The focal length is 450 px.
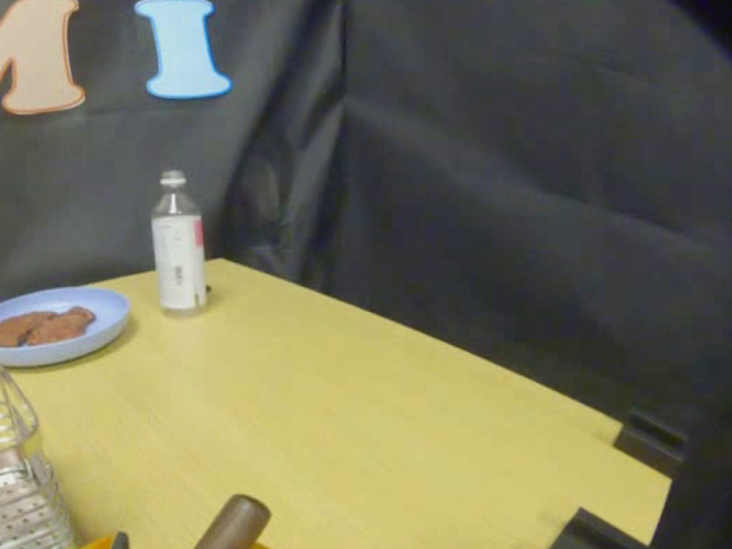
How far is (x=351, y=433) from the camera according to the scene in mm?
323

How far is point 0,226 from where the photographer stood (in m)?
0.590

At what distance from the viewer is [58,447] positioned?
0.240 metres

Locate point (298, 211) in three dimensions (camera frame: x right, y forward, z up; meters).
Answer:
(-0.149, 1.059, 0.170)

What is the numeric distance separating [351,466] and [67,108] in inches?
31.47

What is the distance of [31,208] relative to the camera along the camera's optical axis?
62.8cm

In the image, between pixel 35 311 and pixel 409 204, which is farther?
pixel 409 204

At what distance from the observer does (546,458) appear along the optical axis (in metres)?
0.314

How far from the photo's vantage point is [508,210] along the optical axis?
0.887 metres

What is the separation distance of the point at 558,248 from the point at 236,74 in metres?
0.758

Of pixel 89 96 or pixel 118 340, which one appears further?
pixel 89 96

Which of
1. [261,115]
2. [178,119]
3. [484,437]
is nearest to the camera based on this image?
[484,437]

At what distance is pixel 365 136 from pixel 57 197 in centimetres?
70.3

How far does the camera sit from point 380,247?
42.68 inches

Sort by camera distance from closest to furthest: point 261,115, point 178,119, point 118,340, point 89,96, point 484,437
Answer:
1. point 484,437
2. point 118,340
3. point 89,96
4. point 178,119
5. point 261,115

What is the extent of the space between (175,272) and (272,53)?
27.70 inches

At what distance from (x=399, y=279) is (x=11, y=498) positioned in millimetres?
970

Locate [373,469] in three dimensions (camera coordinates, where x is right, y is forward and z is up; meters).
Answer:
(0.012, 0.277, -0.144)

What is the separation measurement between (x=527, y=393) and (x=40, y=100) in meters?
0.878

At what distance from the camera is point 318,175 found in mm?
1072

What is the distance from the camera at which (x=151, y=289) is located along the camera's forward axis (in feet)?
2.239

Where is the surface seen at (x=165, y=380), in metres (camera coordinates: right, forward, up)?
(-0.181, 0.373, -0.110)

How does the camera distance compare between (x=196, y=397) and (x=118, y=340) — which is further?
(x=118, y=340)
